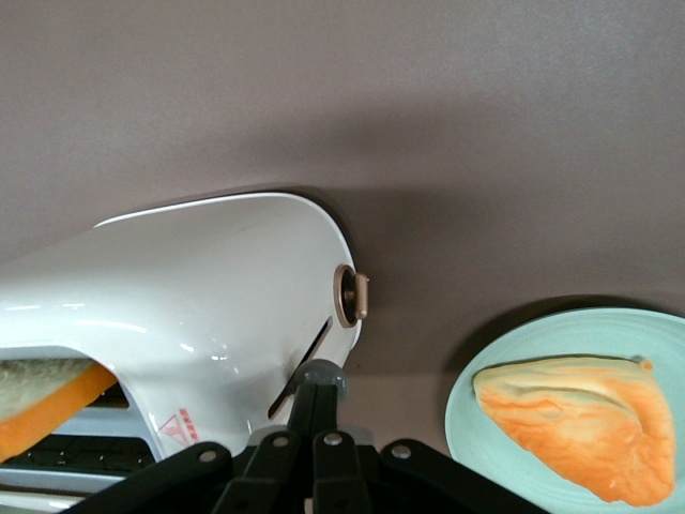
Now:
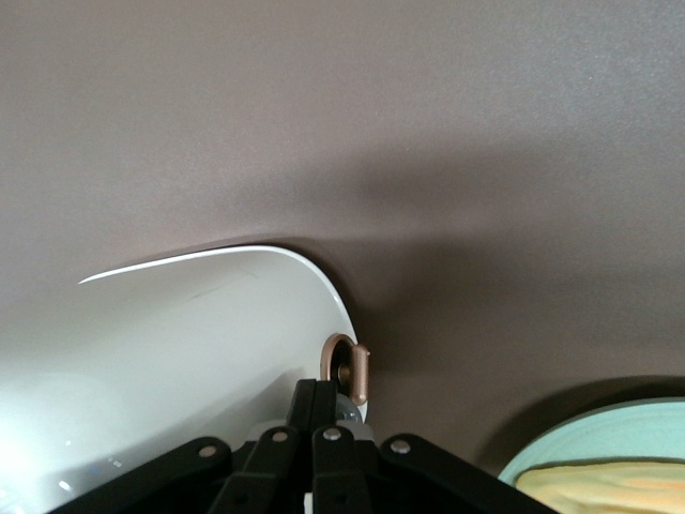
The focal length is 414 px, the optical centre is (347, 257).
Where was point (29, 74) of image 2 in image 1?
[37, 20]
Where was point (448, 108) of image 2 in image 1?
[437, 82]
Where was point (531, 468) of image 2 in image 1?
[485, 368]
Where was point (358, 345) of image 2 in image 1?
[359, 273]
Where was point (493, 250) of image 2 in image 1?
[466, 198]
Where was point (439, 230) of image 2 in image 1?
[424, 182]
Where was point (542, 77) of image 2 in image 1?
[511, 63]
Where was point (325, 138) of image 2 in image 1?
[333, 101]
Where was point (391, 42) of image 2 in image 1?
[393, 23]
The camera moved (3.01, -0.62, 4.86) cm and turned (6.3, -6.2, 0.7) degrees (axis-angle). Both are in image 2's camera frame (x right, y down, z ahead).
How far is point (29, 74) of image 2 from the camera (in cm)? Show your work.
Same point in image 1: (37, 20)
Lens distortion: small
With the camera's turn undone = (37, 20) rotated by (-6.3, 6.2, -0.7) degrees = (113, 94)
Parallax in x = 113 - 29 = 84 px
Pixels from centre = 113 - 347 = -234 px
Depth = (focal length * move right - pixels from centre * move ahead) / parallax = (414 * 3.01 - (-234) * 4.86) / 84 = (1246.14 - (-1137.24)) / 84 = 2383.38 / 84 = 28.4 cm
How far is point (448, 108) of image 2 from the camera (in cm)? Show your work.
Same point in image 1: (437, 82)
Lens distortion: small
With the camera's turn undone = (437, 82) rotated by (-6.3, 6.2, -0.7) degrees = (479, 128)
Parallax in x = 479 - 448 = 31 px
Pixels from centre = 479 - 347 = 132 px
Depth = (focal length * move right - pixels from centre * move ahead) / parallax = (414 * 3.01 - 132 * 4.86) / 31 = (1246.14 - 641.52) / 31 = 604.62 / 31 = 19.5 cm
